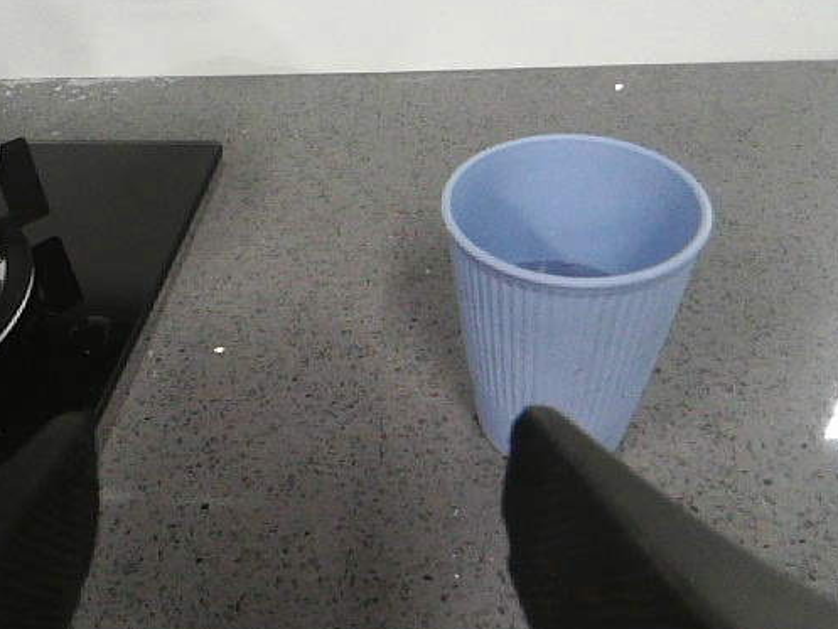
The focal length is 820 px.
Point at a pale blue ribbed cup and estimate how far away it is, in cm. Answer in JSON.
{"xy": [580, 233], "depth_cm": 30.5}
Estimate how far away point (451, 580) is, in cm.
28.5
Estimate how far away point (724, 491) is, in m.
0.30
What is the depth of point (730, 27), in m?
0.52
